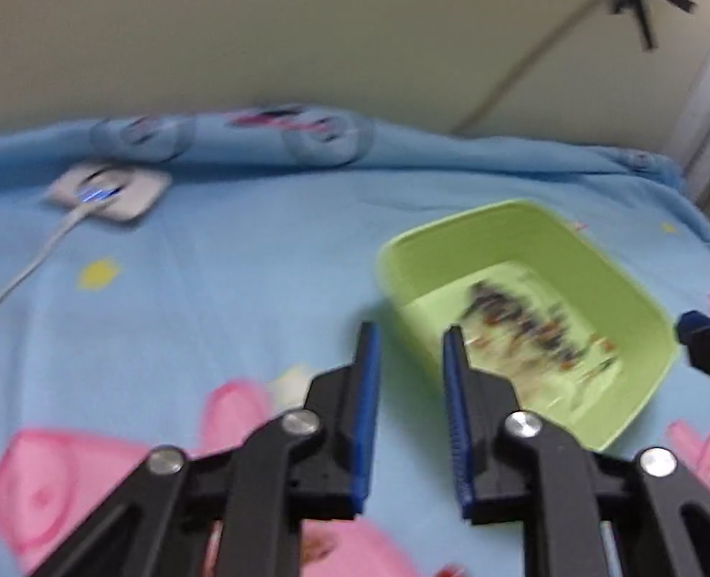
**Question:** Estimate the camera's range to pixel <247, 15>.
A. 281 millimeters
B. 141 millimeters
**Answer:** A

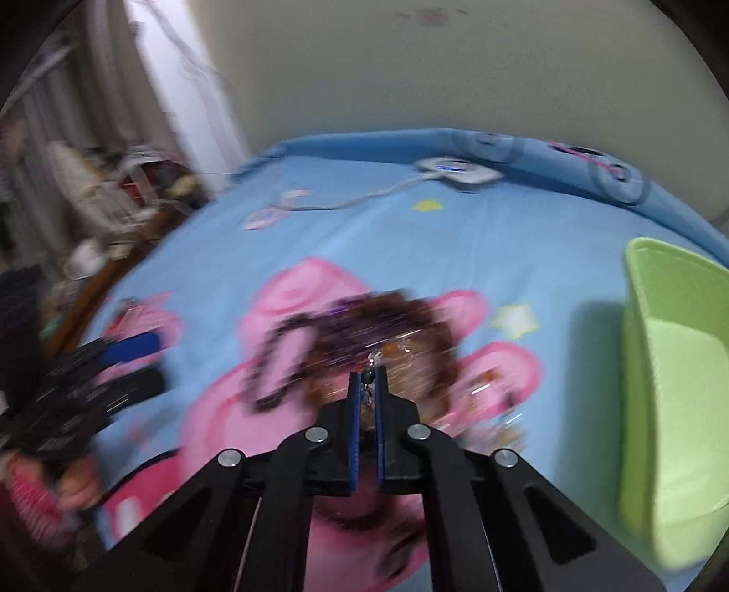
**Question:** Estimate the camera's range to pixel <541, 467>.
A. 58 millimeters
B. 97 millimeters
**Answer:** B

